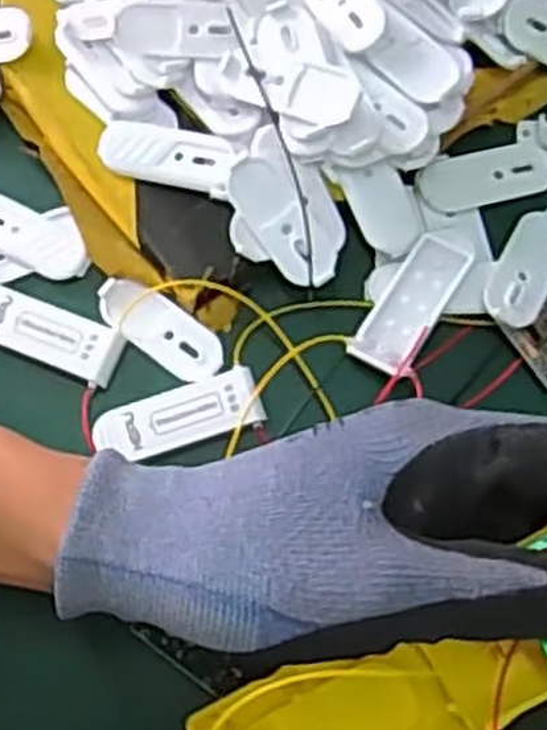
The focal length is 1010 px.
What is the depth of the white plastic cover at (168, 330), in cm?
35.5
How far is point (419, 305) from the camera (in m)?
0.34
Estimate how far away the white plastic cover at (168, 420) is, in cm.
34.3
